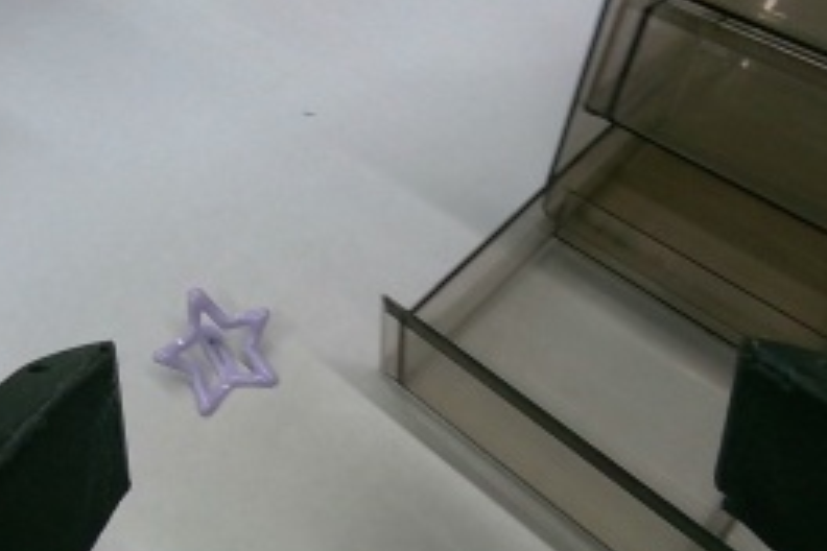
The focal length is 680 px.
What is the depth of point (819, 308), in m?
0.157
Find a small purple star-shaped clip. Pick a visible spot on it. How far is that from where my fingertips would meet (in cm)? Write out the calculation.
Where the fingertips would meet: at (416, 361), depth ≈ 11.2 cm
Small purple star-shaped clip: at (217, 367), depth ≈ 16.9 cm
Ahead = object depth − fingertip depth = 16.9 − 11.2 = 5.7 cm
Right of the fingertips ≈ -4.5 cm
Down from the fingertips ≈ 0.5 cm
Total distance = √(ahead² + right² + down²) = √(5.7² + (-4.5)² + 0.5²) = 7.3 cm
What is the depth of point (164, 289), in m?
0.184
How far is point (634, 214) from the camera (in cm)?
17.5
